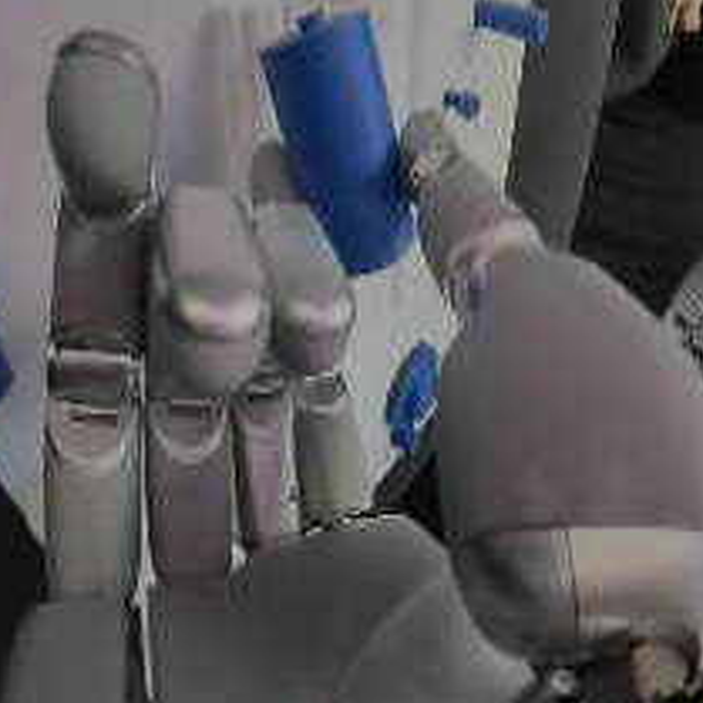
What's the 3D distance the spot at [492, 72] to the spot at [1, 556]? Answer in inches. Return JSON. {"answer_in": 13.5}
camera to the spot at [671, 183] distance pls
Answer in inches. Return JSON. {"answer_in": 67.4}
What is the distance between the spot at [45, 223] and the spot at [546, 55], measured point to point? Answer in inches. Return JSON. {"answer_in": 15.9}
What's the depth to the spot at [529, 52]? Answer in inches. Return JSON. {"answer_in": 12.6}
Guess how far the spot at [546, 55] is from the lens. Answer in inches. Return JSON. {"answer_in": 13.8}
